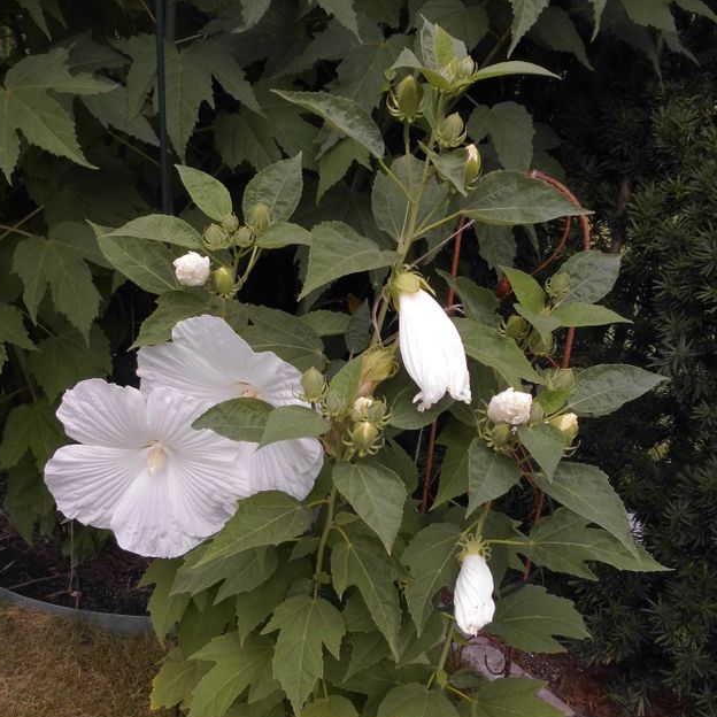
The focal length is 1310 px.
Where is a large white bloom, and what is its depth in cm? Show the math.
Position in the image: (144, 468)
Edges: (59, 417), (231, 514)
Size in pixels = √((231 - 59)² + (514 - 417)²) = 197 px
Physical size ≈ 23.2 cm
Distance = focal length × physical size / size in pixels = 1310 × 23.2 / 197 = 154.3 cm
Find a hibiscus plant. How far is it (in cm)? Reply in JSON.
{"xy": [338, 464], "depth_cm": 143.1}
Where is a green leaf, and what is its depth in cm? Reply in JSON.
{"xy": [28, 109], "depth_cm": 173.3}
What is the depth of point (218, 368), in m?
1.459
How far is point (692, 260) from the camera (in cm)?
210.3
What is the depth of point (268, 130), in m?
2.021
